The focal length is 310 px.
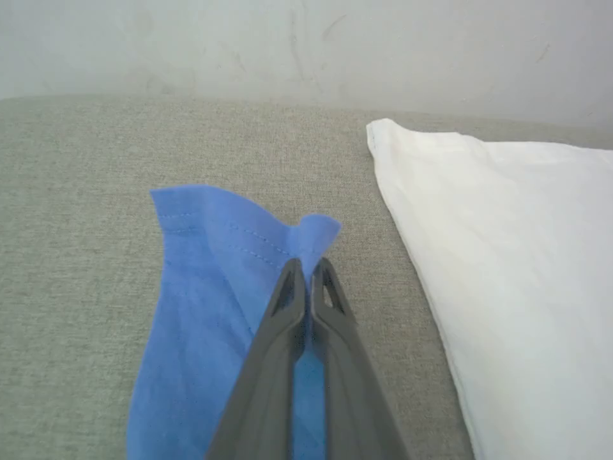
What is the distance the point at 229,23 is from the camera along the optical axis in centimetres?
29.7

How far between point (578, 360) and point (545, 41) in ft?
1.04

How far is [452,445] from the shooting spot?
0.12 meters

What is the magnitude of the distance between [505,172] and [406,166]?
7.2cm

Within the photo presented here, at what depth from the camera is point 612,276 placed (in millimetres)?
166

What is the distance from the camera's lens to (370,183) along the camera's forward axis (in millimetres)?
203

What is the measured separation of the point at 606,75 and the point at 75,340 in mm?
525

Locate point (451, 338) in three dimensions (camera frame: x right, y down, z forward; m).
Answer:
(0.067, 0.051, 0.145)

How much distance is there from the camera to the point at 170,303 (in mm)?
154

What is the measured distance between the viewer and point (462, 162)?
0.22 meters

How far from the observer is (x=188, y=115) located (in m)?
0.24

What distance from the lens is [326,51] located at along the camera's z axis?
1.038 ft

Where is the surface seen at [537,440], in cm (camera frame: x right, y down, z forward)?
(9.5, 8.6, 12.3)

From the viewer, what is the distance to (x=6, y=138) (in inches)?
8.75

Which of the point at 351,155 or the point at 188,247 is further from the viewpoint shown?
the point at 351,155

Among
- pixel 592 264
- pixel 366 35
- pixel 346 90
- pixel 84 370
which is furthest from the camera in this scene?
pixel 346 90

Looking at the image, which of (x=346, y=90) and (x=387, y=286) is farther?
(x=346, y=90)

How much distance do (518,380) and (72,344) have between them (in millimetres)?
201

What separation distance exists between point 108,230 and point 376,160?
0.17 metres

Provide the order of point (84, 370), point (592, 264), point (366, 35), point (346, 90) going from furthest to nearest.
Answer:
1. point (346, 90)
2. point (366, 35)
3. point (592, 264)
4. point (84, 370)

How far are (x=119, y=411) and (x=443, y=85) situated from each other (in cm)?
39.6

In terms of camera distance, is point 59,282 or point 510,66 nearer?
point 59,282

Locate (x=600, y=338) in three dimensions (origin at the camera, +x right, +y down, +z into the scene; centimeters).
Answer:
(14.5, 5.4, 14.6)
